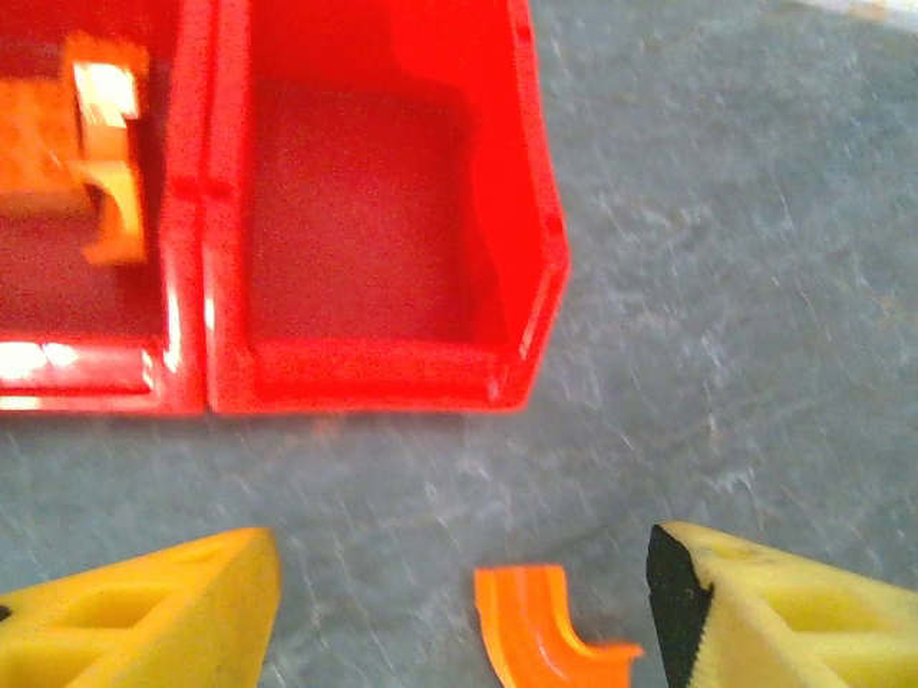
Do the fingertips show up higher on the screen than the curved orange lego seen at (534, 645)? Yes
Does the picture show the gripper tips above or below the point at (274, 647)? Above
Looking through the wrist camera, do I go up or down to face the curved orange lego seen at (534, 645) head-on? Down
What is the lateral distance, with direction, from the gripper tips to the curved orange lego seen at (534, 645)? Right 3 cm
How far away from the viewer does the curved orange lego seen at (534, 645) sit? 22 cm
